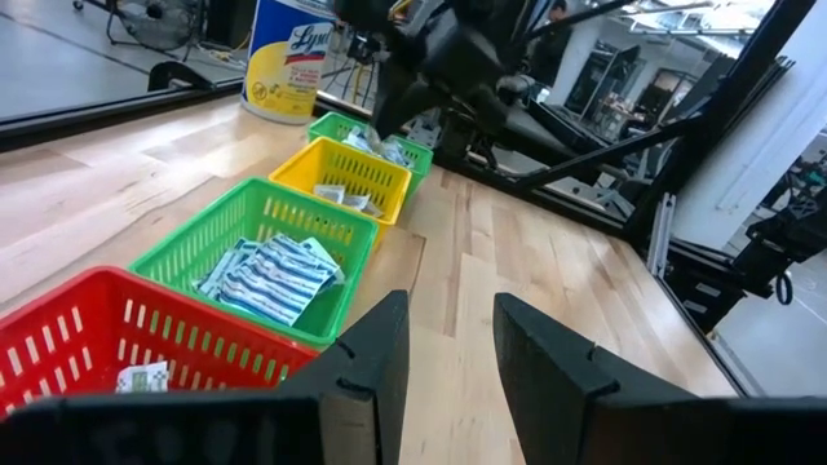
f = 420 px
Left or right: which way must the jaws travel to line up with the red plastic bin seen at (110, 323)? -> left
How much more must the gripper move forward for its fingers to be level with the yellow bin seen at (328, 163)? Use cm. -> 40.0 cm
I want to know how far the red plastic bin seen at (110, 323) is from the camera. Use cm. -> 21.9 cm
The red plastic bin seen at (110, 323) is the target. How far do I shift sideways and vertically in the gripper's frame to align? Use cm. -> 17.3 cm left, then 6.3 cm down
